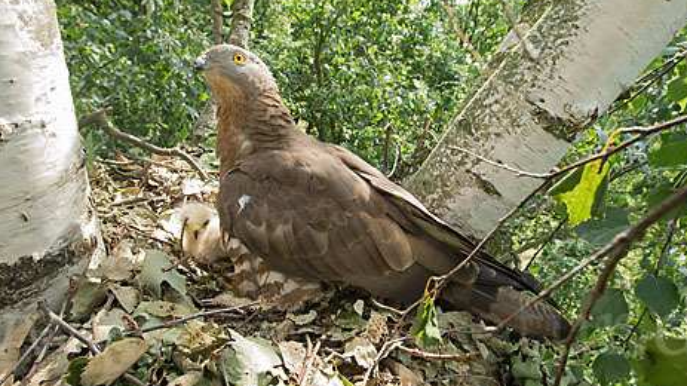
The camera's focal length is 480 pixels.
Q: Depth estimate for the thin branch located at [134, 140], please. Report lengths in m. Answer in JSON.
A: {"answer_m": 0.771}
